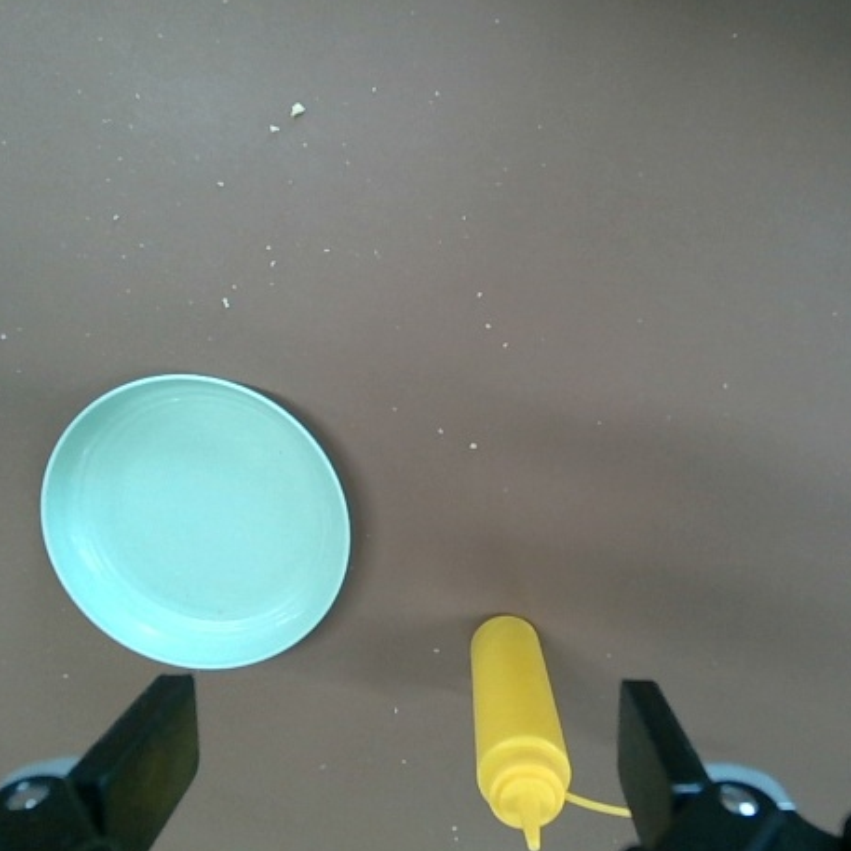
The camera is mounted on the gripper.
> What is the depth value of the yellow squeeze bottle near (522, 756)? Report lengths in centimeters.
35.8 cm
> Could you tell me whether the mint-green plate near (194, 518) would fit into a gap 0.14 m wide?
no
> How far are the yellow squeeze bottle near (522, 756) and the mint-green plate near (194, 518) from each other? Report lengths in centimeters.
26.2 cm
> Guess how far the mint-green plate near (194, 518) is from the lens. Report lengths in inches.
18.8 in
